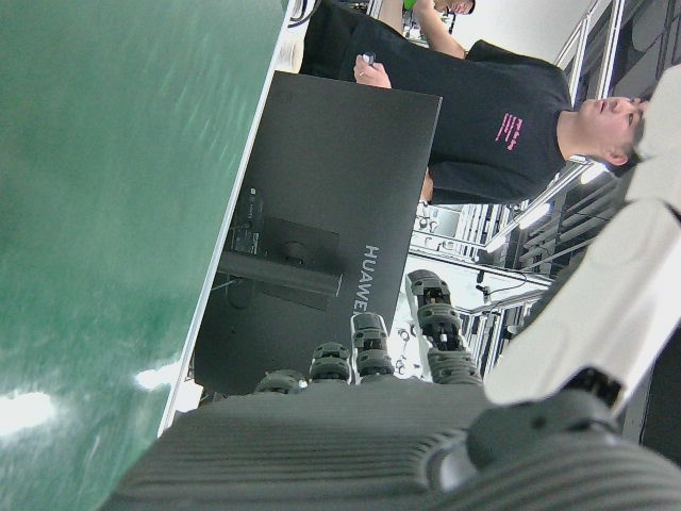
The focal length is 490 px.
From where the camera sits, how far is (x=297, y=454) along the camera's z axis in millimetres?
78

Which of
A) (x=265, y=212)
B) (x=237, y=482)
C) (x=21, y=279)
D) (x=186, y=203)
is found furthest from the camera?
(x=265, y=212)

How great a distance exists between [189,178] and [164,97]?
0.176 feet

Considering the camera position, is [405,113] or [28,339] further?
[405,113]

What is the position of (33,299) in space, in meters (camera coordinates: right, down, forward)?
(-0.113, 0.015, 0.180)

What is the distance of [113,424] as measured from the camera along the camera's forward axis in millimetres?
258

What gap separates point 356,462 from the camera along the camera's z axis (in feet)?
0.244

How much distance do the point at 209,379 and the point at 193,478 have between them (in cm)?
80.9

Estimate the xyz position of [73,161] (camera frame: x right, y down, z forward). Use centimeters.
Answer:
(-9.9, -3.6, 18.3)

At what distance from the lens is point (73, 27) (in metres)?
0.167

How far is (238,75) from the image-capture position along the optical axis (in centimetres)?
30.5

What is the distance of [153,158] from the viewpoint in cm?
23.5

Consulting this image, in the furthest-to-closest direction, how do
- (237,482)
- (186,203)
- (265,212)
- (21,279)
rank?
1. (265,212)
2. (186,203)
3. (21,279)
4. (237,482)

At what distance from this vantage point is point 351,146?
0.684m

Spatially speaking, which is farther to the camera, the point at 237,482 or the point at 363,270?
the point at 363,270

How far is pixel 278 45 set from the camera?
1.206 feet

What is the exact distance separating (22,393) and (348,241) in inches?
21.34

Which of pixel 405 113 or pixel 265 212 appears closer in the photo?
pixel 405 113

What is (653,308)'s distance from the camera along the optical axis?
69 mm

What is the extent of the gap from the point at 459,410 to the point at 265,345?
71.9 cm

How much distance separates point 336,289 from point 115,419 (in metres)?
0.412

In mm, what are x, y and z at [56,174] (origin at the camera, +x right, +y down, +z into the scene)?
(-102, -30, 176)
